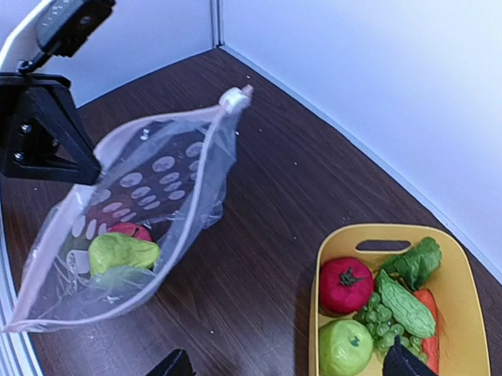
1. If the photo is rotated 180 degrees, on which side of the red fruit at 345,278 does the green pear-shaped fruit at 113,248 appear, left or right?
right
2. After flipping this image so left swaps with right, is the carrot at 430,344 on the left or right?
left
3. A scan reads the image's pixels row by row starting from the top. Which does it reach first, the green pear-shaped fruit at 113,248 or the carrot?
the green pear-shaped fruit
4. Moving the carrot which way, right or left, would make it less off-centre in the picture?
left
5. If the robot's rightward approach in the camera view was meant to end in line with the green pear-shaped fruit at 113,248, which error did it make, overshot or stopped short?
overshot
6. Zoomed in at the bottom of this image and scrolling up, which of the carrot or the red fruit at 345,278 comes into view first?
the carrot
